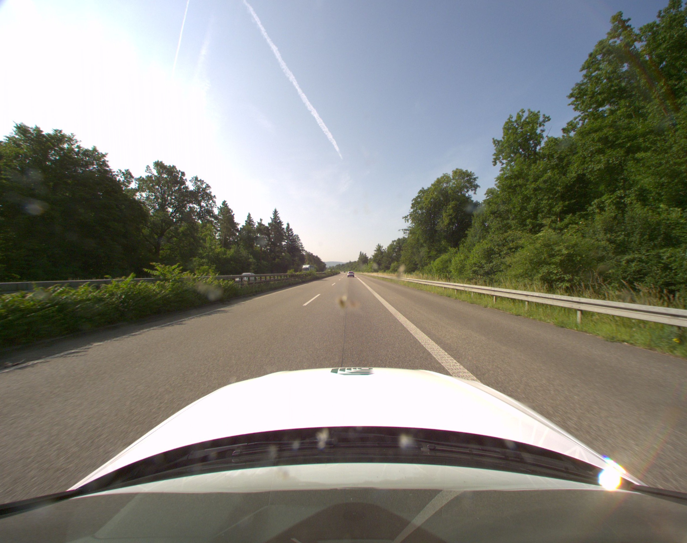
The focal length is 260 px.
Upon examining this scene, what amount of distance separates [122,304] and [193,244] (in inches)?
1857

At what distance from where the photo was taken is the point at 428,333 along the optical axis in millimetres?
6124

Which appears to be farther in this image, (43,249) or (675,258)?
(43,249)

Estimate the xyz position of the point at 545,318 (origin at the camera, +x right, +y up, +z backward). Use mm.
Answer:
(5754, -1402, -7495)

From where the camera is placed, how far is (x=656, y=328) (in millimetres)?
4872

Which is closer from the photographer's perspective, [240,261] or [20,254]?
[20,254]

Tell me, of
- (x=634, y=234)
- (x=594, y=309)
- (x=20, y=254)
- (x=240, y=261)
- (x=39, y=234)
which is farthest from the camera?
(x=240, y=261)

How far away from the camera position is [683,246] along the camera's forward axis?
14.4m

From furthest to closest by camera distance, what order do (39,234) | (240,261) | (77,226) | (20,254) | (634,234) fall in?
(240,261) > (77,226) > (39,234) > (20,254) > (634,234)

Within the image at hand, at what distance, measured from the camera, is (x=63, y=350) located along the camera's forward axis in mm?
5207

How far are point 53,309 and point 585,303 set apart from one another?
1285 cm

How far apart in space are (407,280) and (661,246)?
17600mm

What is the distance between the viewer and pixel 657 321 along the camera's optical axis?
5002 mm

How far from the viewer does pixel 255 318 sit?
8502 mm

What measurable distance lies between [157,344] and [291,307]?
568cm

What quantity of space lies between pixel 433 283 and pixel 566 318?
11.7 m

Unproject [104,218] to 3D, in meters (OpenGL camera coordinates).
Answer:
(-33.11, 6.98, -34.94)

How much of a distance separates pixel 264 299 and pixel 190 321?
6.41 meters

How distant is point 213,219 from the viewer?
56294 mm

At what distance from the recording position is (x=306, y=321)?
306 inches

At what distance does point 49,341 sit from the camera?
5633mm

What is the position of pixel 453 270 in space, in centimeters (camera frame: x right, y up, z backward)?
(1774, -6, -4354)

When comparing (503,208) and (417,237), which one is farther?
(417,237)
